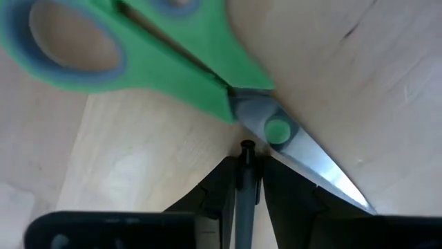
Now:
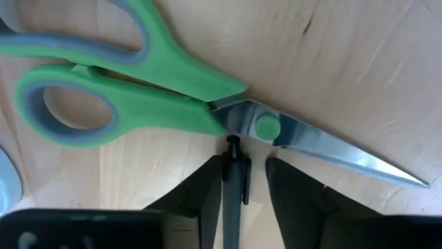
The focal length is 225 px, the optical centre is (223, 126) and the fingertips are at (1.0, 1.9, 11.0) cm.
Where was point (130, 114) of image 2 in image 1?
[140, 69]
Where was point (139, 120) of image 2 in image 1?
[148, 80]
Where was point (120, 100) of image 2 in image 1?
[136, 50]
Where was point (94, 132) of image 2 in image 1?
[88, 75]
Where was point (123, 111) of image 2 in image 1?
[134, 63]
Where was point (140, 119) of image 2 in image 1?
[150, 79]
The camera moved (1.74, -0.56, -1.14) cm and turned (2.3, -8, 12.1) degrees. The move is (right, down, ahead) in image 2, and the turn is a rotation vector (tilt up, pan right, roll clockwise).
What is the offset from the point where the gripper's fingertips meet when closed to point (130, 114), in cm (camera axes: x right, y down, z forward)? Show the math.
In image 1: (140, 69)
Lens distortion: small
With the camera's turn undone = (140, 69) rotated by (-2.3, 8, -12.1) degrees = (166, 95)
Disparity in x = 166 - 130 = 36 px
Pixels from centre = 166 - 223 = -57 px
Depth = (focal length * move right - pixels from centre * move ahead) / disparity = (225 * 1.74 - (-57) * (-1.14)) / 36 = (391.5 - 64.98) / 36 = 326.52 / 36 = 9.1 cm
Right of the camera = (x - centre x) * depth / focal length = (130 - 223) * 9.1 / 225 = -3.8 cm
Down from the camera = (y - centre y) * depth / focal length = (114 - 126) * 9.1 / 225 = -0.5 cm
From the fingertips = (right, down, depth) - fingertips = (-3.8, -0.5, 9.1) - (1.0, 1.9, 11.0) = (-4.8, -2.4, -1.9) cm
If I closed now, would that point be between the fingertips? no
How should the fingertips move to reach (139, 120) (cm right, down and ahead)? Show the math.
In image 1: (148, 80)
Lens distortion: small
With the camera's turn undone = (148, 80) rotated by (-2.3, 8, -12.1) degrees = (175, 104)
Disparity in x = 175 - 139 = 36 px
Pixels from centre = 175 - 223 = -48 px
Depth = (focal length * move right - pixels from centre * move ahead) / disparity = (225 * 1.74 - (-48) * (-1.14)) / 36 = (391.5 - 54.72) / 36 = 336.78 / 36 = 9.4 cm
Right of the camera = (x - centre x) * depth / focal length = (139 - 223) * 9.4 / 225 = -3.5 cm
Down from the camera = (y - centre y) * depth / focal length = (120 - 126) * 9.4 / 225 = -0.3 cm
From the fingertips = (right, down, depth) - fingertips = (-3.5, -0.3, 9.4) - (1.0, 1.9, 11.0) = (-4.5, -2.2, -1.6) cm
If I closed now, would that point be between the fingertips? no
